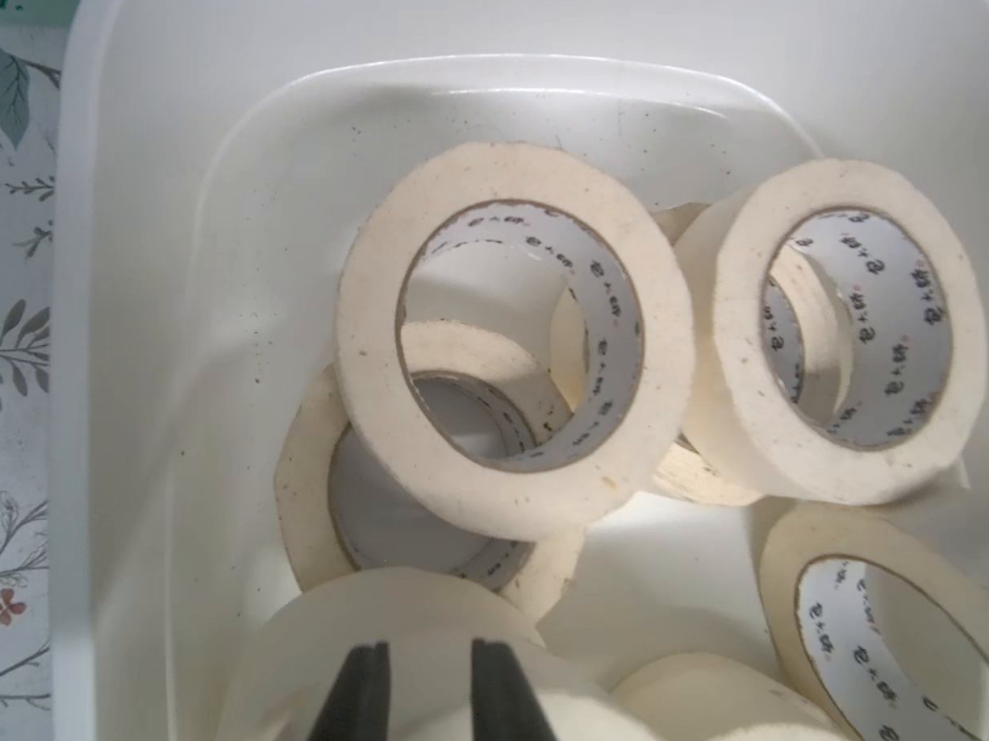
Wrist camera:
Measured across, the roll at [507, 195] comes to 11.4 cm.
